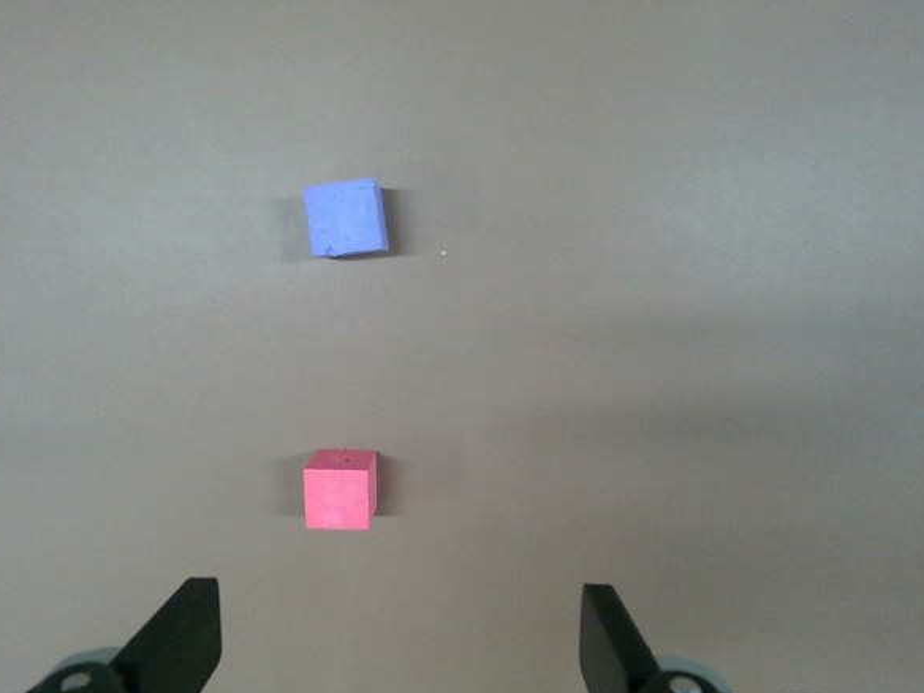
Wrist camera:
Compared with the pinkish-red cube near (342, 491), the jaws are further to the right in the image.
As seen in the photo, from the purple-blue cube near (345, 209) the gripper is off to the right.
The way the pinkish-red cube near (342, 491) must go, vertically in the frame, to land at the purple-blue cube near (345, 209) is up.
